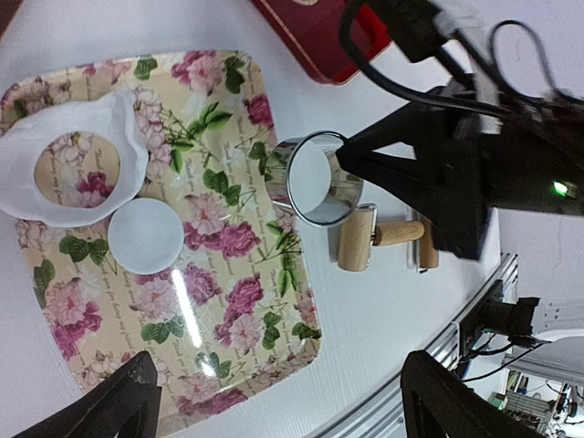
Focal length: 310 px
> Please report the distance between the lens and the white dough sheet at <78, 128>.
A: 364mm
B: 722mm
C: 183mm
C: 183mm
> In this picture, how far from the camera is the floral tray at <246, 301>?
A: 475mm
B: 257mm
B: 257mm
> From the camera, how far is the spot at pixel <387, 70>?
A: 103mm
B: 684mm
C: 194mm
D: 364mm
D: 364mm
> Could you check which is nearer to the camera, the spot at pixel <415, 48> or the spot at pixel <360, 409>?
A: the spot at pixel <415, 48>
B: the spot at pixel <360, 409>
A: the spot at pixel <415, 48>
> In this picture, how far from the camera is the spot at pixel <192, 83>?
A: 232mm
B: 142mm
A: 232mm
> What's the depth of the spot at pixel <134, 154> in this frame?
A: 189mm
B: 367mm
A: 189mm
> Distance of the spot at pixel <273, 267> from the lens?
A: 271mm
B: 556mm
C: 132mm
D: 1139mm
A: 271mm
